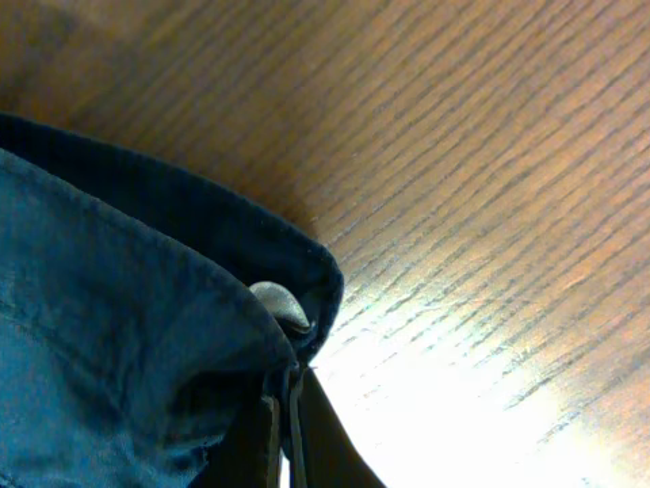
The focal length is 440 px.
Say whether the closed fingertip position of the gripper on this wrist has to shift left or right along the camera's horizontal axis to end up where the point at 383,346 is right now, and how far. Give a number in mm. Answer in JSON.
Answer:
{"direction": "right", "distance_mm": 27}

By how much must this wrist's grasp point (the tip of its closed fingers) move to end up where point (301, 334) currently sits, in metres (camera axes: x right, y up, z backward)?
(0.003, 0.009, -0.030)

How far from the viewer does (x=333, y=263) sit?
12.4 cm

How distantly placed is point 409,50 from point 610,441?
13.2 centimetres

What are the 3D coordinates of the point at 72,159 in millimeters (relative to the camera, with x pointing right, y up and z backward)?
(-69, 23, -113)

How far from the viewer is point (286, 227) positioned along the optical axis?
0.392ft

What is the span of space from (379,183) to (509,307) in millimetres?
53

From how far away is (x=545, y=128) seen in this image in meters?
0.123

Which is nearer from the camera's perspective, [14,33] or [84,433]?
[14,33]

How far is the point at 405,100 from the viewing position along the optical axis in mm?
119

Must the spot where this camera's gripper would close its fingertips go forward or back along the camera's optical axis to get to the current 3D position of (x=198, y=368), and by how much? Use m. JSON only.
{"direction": "forward", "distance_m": 0.024}

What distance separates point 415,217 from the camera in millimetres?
125

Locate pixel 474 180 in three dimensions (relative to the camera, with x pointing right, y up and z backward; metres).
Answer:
(0.040, 0.017, -0.124)

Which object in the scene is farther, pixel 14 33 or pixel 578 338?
pixel 578 338

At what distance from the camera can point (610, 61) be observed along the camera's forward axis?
121 millimetres

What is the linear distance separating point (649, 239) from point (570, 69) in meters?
0.053

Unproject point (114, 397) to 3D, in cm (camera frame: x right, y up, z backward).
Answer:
(-6.4, -4.7, -12.8)

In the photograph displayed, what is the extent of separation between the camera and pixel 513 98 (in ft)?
0.396

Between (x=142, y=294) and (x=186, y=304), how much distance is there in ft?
0.045

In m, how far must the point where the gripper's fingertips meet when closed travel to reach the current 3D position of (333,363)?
0.040

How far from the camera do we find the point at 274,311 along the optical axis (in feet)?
0.394

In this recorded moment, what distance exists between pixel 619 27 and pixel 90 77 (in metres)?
0.138

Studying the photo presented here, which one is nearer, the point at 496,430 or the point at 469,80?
the point at 469,80

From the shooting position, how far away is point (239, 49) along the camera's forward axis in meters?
0.113

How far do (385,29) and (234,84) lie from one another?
0.136ft
